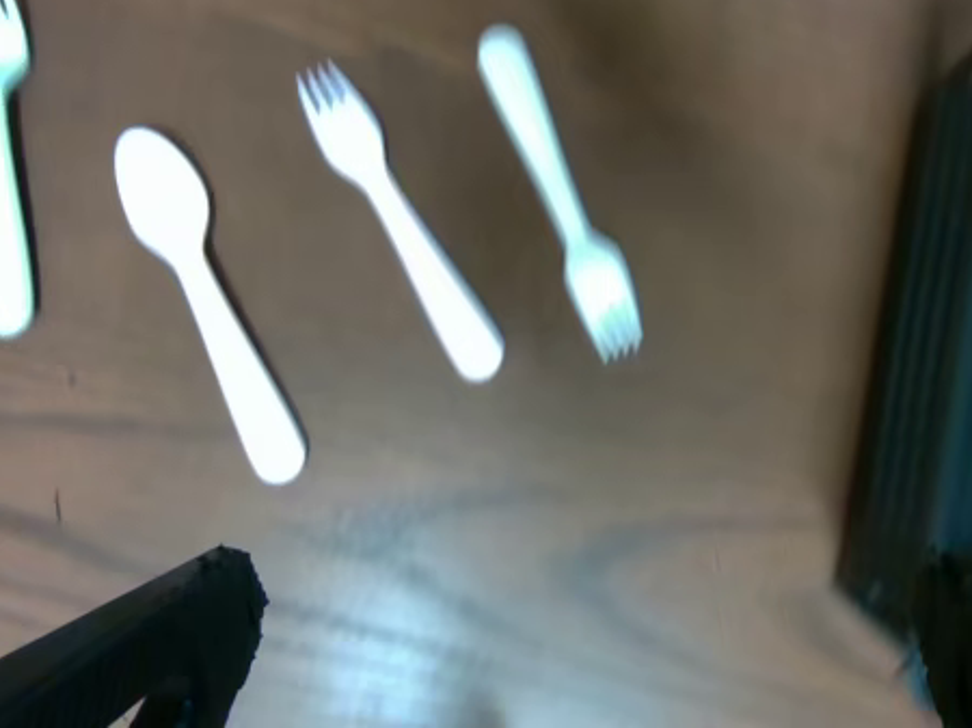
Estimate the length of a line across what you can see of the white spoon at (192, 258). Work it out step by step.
Physical span ~ 16.8 cm
Endpoints: (129, 131), (299, 471)
Span in pixels = sqrt((299 - 129)**2 + (471 - 131)**2) = 380 px
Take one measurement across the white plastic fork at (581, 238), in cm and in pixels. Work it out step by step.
Physical span ~ 16.7 cm
Endpoints: (496, 27), (628, 353)
Span in pixels = sqrt((628 - 496)**2 + (353 - 27)**2) = 352 px
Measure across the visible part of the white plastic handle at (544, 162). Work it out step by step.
Physical span ~ 11.0 cm
Endpoints: (490, 27), (575, 239)
Span in pixels = sqrt((575 - 490)**2 + (239 - 27)**2) = 228 px
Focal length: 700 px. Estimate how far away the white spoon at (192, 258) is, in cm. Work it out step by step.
Depth = focal length * physical span / span in pixels = 700 * 16.8 / 380 = 30.9 cm
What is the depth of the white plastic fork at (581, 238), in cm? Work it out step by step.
Depth = focal length * physical span / span in pixels = 700 * 16.7 / 352 = 33.2 cm
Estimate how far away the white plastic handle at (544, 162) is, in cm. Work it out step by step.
Depth = focal length * physical span / span in pixels = 700 * 11.0 / 228 = 33.8 cm
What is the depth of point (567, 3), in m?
0.34
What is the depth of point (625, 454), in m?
0.33
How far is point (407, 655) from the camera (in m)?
0.31
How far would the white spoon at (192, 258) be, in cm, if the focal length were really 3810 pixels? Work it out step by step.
Depth = focal length * physical span / span in pixels = 3810 * 16.8 / 380 = 168.4 cm
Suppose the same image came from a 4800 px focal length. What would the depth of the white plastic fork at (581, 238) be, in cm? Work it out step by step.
Depth = focal length * physical span / span in pixels = 4800 * 16.7 / 352 = 227.7 cm
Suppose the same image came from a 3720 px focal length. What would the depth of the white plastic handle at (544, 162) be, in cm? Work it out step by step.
Depth = focal length * physical span / span in pixels = 3720 * 11.0 / 228 = 179.5 cm
